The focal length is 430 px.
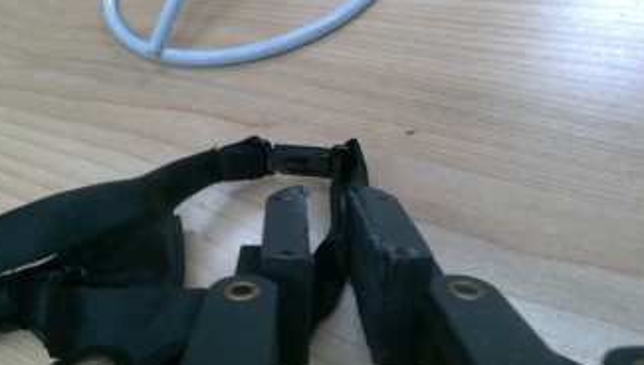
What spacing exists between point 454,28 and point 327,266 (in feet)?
0.332

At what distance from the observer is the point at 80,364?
0.173 ft

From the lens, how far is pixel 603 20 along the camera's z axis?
0.143m

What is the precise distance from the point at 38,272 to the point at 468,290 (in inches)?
3.95

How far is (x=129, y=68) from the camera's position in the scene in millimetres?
169

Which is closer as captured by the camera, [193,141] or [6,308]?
[6,308]

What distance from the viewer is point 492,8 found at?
15.4cm

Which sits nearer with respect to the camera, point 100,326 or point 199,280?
point 100,326

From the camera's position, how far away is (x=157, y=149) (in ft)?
0.472

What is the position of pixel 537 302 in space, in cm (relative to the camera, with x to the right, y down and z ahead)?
(5.0, 2.8, 10.1)

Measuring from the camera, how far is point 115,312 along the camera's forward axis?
0.244 ft

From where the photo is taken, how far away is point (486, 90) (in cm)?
13.6

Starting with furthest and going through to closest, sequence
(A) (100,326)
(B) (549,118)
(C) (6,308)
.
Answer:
(B) (549,118)
(C) (6,308)
(A) (100,326)

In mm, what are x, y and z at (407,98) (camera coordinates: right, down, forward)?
(26, -26, 139)

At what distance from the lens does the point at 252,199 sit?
11.9cm

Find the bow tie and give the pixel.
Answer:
(24, 262)

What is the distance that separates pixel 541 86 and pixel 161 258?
0.390 ft

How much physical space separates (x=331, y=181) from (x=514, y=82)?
69 millimetres
